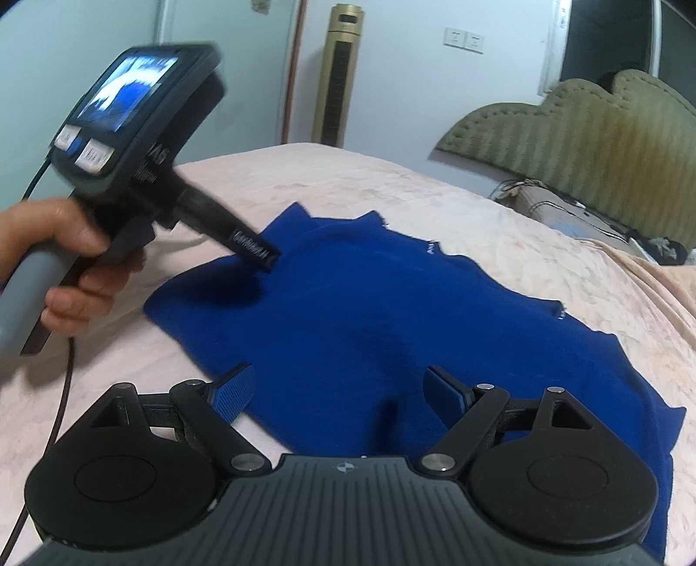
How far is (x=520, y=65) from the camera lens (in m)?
0.993

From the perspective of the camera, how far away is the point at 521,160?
1175mm

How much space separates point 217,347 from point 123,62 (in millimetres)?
187

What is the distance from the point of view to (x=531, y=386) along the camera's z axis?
0.669 ft

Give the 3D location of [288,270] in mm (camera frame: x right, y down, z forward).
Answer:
(-50, -18, 279)

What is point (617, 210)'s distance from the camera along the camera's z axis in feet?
3.564

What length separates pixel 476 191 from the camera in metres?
1.353

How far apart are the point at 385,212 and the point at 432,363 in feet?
0.952

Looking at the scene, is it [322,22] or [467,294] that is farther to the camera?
[322,22]

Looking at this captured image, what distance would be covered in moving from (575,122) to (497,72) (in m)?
0.397

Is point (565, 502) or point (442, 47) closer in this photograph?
point (565, 502)

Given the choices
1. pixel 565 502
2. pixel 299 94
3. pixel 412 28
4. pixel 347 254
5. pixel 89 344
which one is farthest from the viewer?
pixel 299 94

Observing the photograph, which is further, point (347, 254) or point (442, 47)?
point (442, 47)

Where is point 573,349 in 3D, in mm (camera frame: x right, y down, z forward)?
(220, 56, 254)

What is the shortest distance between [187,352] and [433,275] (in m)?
0.231

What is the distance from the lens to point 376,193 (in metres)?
0.518

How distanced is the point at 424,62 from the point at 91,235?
1476 millimetres

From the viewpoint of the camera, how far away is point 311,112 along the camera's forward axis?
55.81 inches

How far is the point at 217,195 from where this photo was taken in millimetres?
422

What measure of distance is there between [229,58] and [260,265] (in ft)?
3.834

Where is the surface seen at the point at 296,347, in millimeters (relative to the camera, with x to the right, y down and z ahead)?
(-33, 38, 219)

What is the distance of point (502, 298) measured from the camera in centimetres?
31.2

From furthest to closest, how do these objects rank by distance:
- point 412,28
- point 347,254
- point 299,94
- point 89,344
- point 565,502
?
point 299,94 > point 412,28 > point 347,254 > point 89,344 > point 565,502
